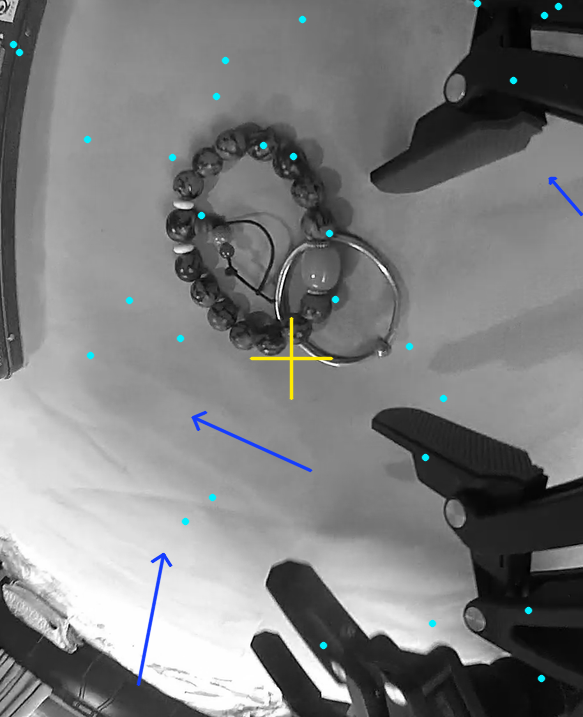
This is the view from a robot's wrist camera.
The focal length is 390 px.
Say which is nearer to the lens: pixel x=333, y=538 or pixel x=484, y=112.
Pixel x=484, y=112 is closest.
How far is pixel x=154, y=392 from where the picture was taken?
Maybe 0.186 m.
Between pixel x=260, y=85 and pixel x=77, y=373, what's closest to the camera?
It looks like pixel x=260, y=85 is nearer.
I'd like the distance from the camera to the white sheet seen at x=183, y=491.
0.212 m from the camera.
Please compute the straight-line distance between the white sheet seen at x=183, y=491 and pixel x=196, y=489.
approx 0.011 m
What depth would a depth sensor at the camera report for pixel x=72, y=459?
The camera is 0.241 m from pixel x=72, y=459.
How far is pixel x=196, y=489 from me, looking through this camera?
It's roughly 0.207 m from the lens.
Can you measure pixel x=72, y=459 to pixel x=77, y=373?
0.083 m or so.
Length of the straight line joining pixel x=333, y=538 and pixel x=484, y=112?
The distance is about 0.197 m.
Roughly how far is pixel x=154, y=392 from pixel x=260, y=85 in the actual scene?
Roughly 0.147 m in a straight line.
